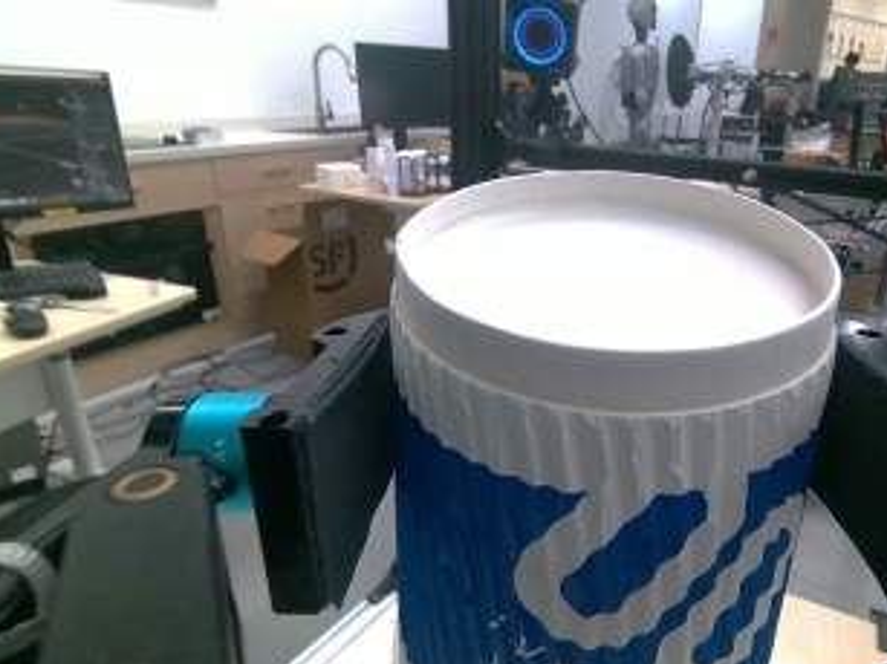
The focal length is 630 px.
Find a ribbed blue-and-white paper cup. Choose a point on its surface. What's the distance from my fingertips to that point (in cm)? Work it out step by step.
Where the fingertips would meet: at (591, 387), depth ≈ 11.4 cm
Ribbed blue-and-white paper cup: at (616, 298), depth ≈ 7.9 cm
Ahead = object depth - fingertip depth = 7.9 - 11.4 = -3.5 cm
Right of the fingertips ≈ 0.0 cm
Down from the fingertips ≈ -1.3 cm
Straight-line distance = √(ahead² + right² + down²) = √((-3.5)² + 0.0² + (-1.3)²) = 3.7 cm
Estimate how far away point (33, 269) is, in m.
1.48
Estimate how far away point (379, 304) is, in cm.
269.6
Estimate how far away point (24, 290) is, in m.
1.35
